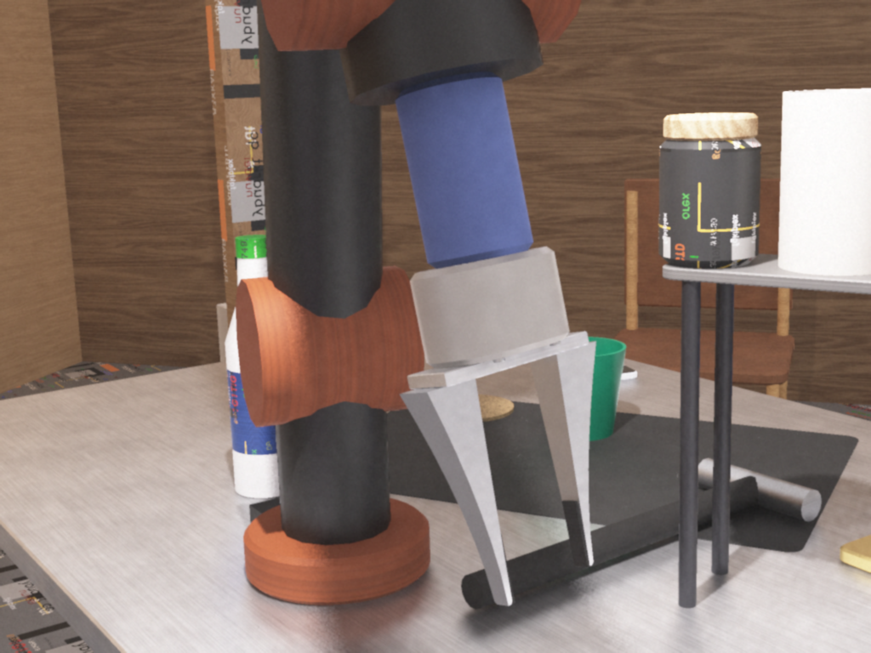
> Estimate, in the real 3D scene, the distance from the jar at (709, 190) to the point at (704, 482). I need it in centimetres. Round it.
~36 cm
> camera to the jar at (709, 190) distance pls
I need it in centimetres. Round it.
~77 cm
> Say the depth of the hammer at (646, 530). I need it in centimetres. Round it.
~92 cm
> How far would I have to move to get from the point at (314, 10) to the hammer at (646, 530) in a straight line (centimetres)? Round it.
~58 cm
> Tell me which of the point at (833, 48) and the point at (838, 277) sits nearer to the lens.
the point at (838, 277)
